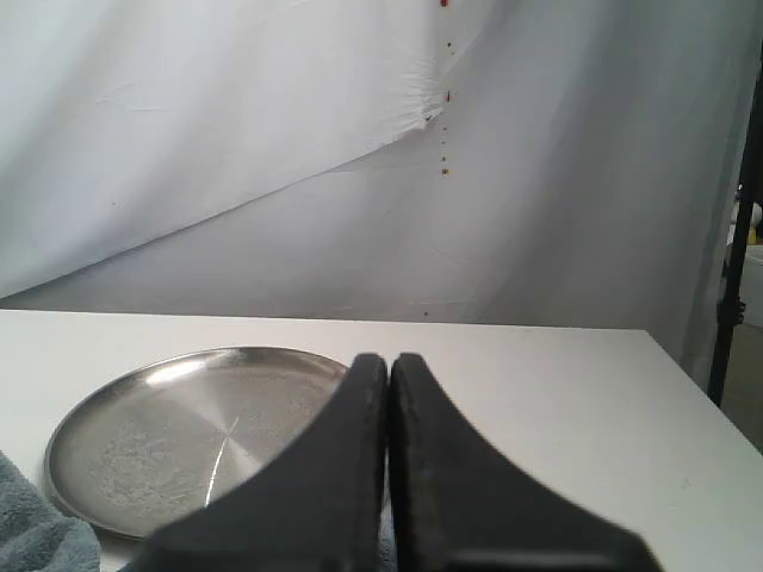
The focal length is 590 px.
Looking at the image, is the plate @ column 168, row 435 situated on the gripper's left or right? left
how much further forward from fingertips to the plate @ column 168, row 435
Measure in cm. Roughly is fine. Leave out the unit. 31
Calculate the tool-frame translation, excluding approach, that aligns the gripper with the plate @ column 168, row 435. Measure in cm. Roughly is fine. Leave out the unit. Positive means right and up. -17, -23
